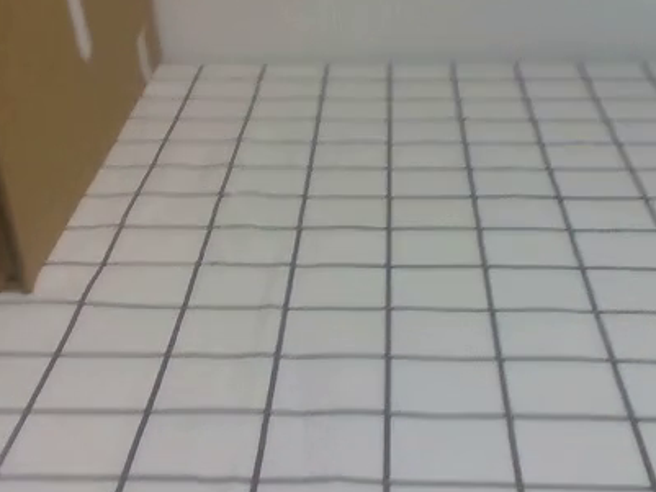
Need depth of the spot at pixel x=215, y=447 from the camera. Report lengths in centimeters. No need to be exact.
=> Around 37cm.
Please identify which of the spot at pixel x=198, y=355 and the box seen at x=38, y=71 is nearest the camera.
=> The spot at pixel x=198, y=355.
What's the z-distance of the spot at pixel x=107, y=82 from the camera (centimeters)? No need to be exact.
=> Around 62cm.
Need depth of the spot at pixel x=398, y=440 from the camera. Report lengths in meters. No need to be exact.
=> Around 0.37m.
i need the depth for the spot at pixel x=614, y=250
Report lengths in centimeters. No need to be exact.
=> Around 49cm.
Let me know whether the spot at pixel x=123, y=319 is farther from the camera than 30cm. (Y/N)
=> Y.
